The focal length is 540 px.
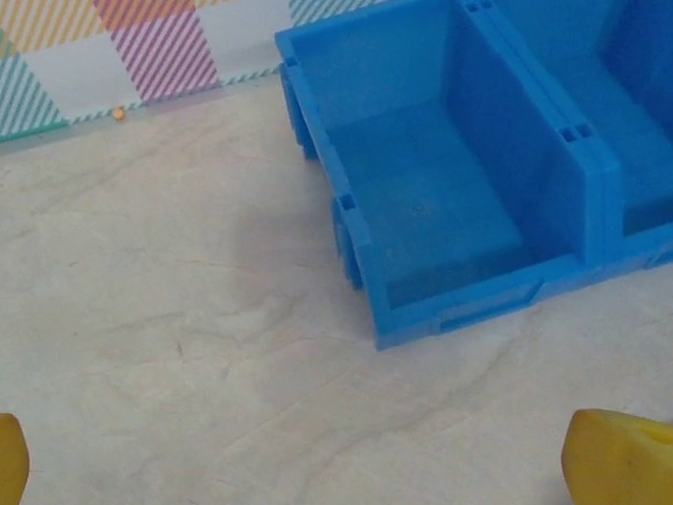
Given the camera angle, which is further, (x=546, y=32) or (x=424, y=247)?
(x=546, y=32)

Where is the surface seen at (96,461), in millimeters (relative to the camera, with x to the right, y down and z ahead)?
(-170, 148, 368)

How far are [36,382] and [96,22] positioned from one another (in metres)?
0.32

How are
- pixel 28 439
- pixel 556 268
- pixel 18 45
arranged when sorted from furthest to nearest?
pixel 18 45 → pixel 28 439 → pixel 556 268

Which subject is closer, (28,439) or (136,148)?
(28,439)

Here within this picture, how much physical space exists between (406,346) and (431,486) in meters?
0.09

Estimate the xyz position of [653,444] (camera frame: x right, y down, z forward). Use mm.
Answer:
(44, 27, 80)

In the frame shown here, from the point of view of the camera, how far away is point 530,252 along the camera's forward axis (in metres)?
0.42

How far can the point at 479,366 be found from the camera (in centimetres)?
38.6

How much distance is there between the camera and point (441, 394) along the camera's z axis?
0.38 meters

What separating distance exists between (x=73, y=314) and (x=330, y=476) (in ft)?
0.80

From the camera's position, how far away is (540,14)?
1.519 ft

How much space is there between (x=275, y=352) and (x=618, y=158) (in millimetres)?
322

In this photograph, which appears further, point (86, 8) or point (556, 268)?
point (86, 8)

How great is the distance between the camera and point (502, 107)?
1.290 ft

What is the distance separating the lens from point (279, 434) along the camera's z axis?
37.1 cm

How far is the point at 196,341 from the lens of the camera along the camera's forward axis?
409mm

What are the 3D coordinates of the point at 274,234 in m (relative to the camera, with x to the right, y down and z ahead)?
(-0.053, -0.015, 0.452)

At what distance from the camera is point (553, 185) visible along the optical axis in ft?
1.18

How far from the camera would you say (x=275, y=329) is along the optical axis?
40.9 cm

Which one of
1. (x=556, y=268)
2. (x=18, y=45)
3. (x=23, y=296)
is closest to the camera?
(x=556, y=268)

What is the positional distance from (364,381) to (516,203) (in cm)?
17.6

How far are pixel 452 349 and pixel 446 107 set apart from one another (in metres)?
0.23
